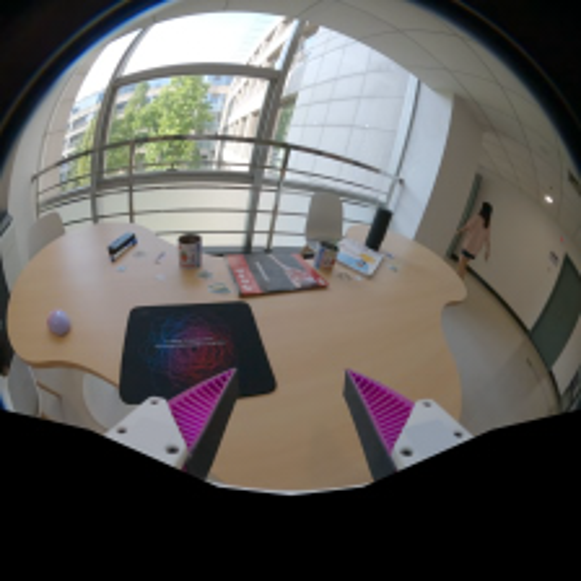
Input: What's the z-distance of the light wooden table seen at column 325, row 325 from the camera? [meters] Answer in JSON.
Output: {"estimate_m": 0.55}
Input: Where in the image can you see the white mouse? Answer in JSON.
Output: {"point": null}
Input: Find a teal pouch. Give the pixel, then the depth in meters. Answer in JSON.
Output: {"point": null, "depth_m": null}
